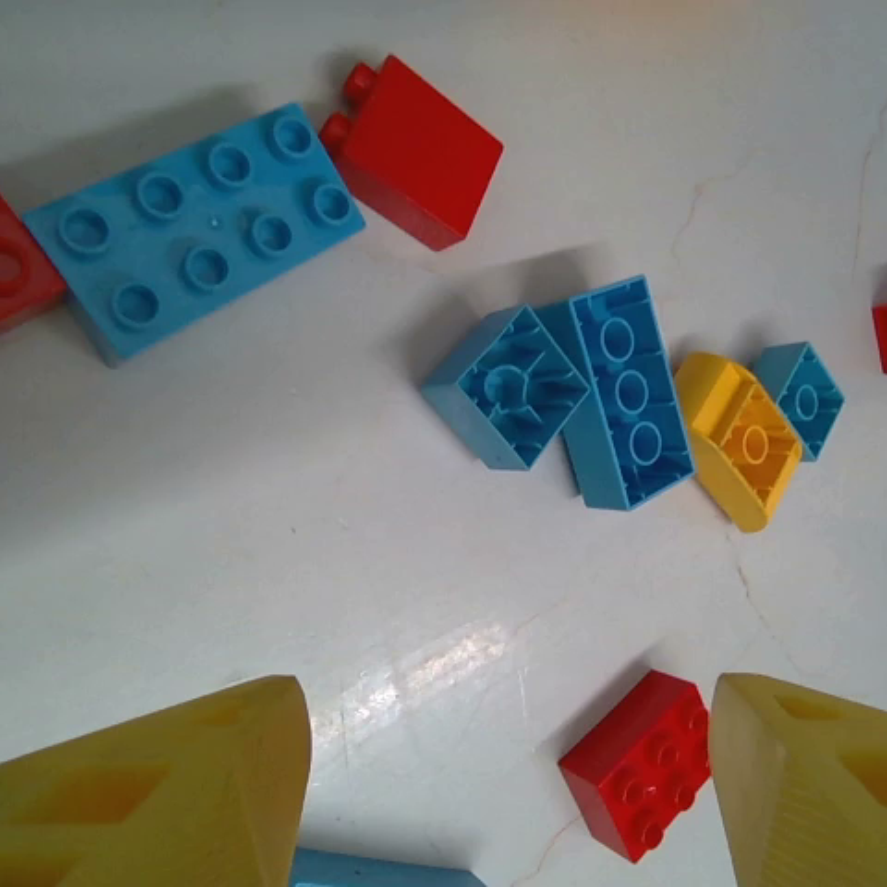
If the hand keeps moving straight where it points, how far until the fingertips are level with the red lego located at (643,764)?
The red lego located at (643,764) is 86 mm ahead.
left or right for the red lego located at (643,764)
Pretty sure it's right.
